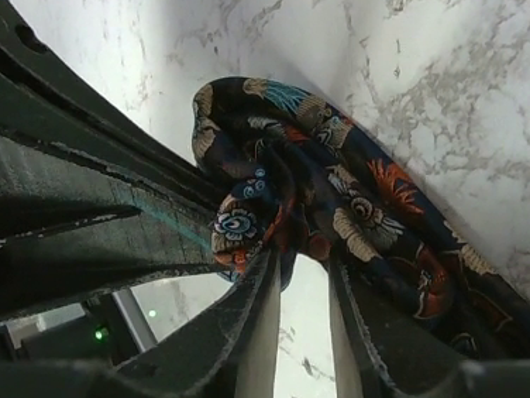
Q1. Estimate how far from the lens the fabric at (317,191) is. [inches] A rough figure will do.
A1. 6 in

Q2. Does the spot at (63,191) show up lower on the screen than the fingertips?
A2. no

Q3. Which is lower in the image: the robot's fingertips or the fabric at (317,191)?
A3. the robot's fingertips

